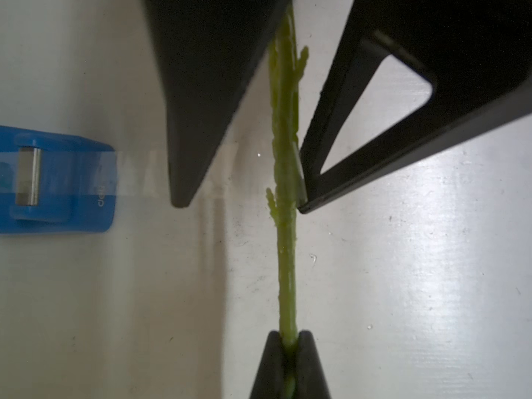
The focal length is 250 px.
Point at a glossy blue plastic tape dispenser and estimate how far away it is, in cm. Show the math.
Pixel: (19, 181)
Opposite edges: (26, 130), (26, 232)
Size in pixels = 232 - 130 = 102 px
Actual size: about 4.8 cm
Distance = focal length * actual size / size in pixels = 250 * 4.8 / 102 = 11.8 cm
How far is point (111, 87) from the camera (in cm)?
15.8
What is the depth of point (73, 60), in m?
0.16
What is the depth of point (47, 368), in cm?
15.2
